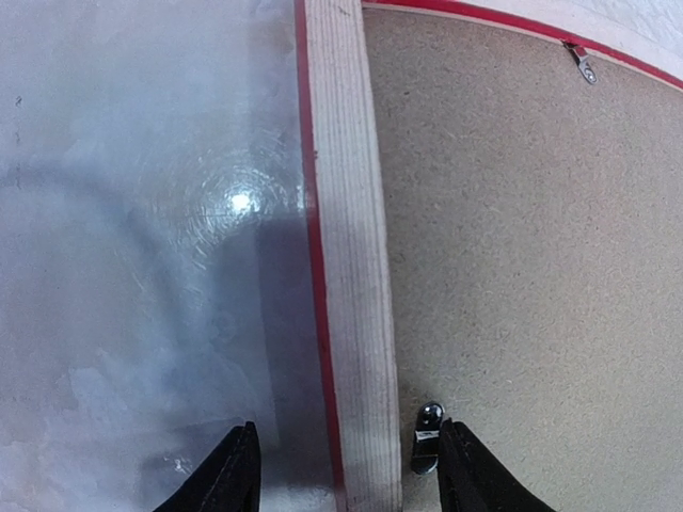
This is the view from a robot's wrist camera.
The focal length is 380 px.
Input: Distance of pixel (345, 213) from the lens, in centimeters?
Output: 8.0 centimeters
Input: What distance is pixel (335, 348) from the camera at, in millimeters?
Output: 80 millimeters
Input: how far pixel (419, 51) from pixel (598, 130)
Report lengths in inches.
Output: 2.9 inches
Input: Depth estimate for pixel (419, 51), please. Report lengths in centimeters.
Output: 9.3 centimeters
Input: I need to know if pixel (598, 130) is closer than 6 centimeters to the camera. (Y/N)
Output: N
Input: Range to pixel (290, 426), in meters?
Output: 0.098 meters
